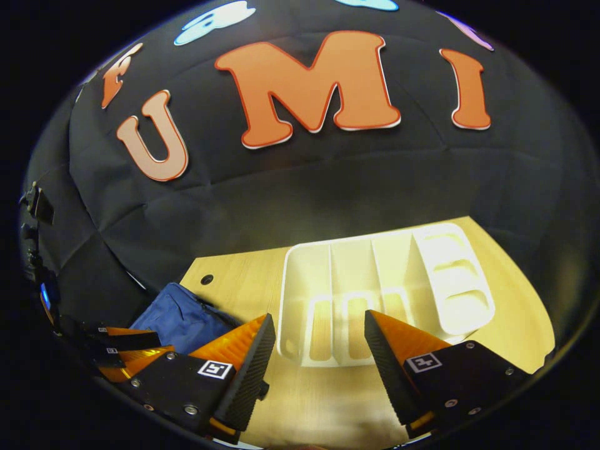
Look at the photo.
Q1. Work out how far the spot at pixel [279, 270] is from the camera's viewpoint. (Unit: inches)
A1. 23.2 inches

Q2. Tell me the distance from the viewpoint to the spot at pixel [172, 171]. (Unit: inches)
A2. 18.6 inches

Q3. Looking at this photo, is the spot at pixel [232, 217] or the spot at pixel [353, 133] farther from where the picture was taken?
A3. the spot at pixel [232, 217]

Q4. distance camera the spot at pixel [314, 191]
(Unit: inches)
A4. 19.7 inches

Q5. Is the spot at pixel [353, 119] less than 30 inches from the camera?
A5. yes

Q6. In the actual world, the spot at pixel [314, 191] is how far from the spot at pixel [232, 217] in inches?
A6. 10.4 inches

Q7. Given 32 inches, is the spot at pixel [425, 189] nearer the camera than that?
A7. yes

